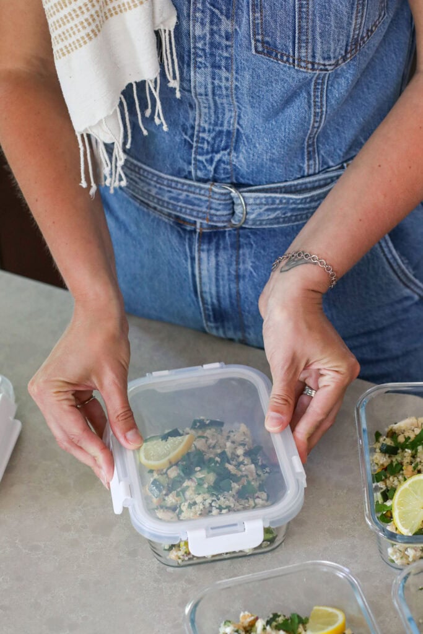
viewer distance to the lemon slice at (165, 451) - 99 centimetres.
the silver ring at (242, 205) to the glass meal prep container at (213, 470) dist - 30 centimetres.
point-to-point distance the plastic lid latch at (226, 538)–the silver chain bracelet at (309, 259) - 29 centimetres.
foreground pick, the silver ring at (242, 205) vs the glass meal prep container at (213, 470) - The glass meal prep container.
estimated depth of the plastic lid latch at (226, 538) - 93 centimetres.
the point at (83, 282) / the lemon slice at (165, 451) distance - 20 centimetres.
